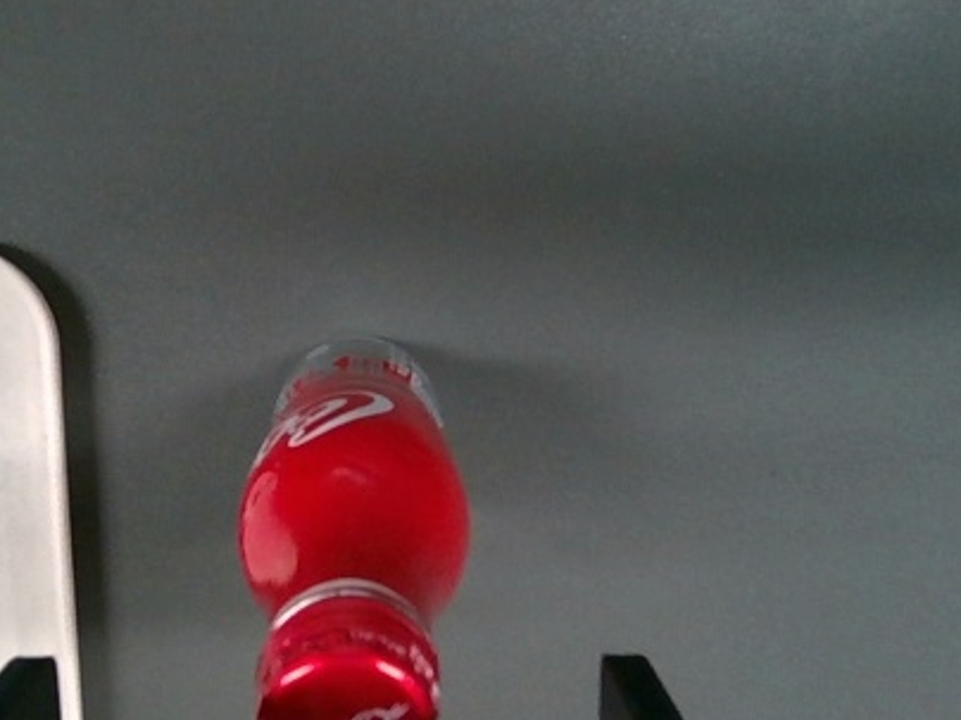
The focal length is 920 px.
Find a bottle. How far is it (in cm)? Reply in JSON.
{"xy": [353, 512], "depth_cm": 17.3}
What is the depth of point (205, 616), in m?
0.313
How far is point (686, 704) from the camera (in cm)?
32.8
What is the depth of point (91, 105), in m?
0.279
